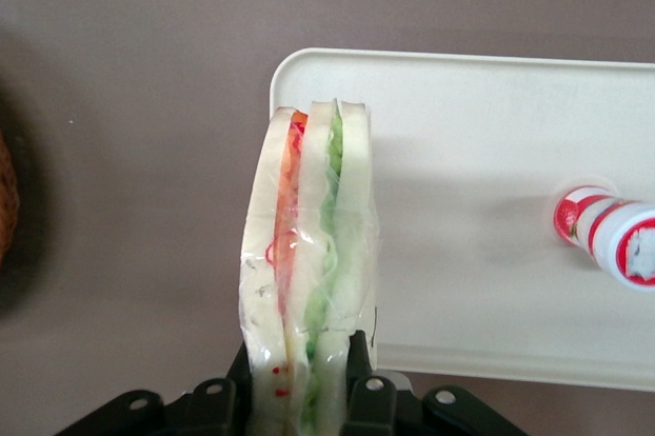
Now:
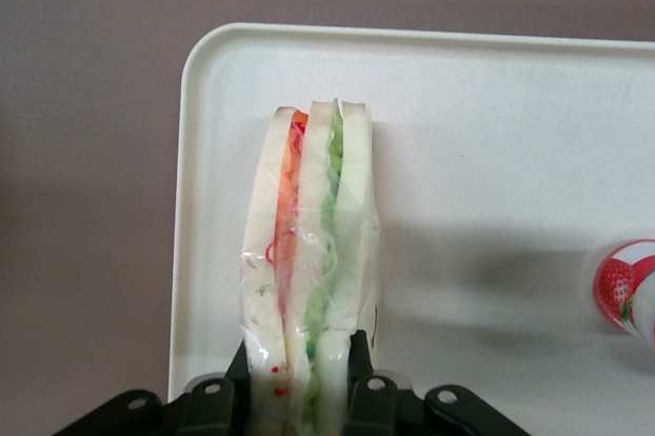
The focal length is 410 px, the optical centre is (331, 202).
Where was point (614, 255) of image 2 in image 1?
[566, 197]
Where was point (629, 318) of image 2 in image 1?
[575, 235]
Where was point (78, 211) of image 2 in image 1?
[184, 190]
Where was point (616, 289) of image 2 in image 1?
[567, 218]
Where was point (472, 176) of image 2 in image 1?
[476, 150]
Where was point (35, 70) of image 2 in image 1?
[141, 83]
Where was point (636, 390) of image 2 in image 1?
[577, 279]
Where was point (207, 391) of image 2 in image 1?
on the gripper
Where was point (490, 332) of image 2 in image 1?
[489, 252]
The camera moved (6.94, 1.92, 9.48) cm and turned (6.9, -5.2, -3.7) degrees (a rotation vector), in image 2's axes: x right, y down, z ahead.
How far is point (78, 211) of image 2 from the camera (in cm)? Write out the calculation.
Match in image 1: (184, 190)
Lens distortion: small
Corrected for the turn = (184, 190) rotated by (-6.9, 5.2, 3.7) degrees = (224, 231)
Parallax in x = 224 − 78 = 146 px
Pixels from centre = 224 − 331 = -107 px
Depth = (focal length × move right − pixels from centre × move ahead) ÷ parallax = (410 × 6.94 − (-107) × 9.48) ÷ 146 = (2845.4 − (-1014.36)) ÷ 146 = 3859.76 ÷ 146 = 26.4 cm
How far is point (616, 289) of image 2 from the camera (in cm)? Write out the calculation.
Match in image 1: (567, 218)
Lens distortion: small
Corrected for the turn = (567, 218) rotated by (-6.9, 5.2, 3.7) degrees = (620, 288)
Parallax in x = 620 − 616 = 4 px, too small to triangulate
Estimated depth ≈ 19.1 cm
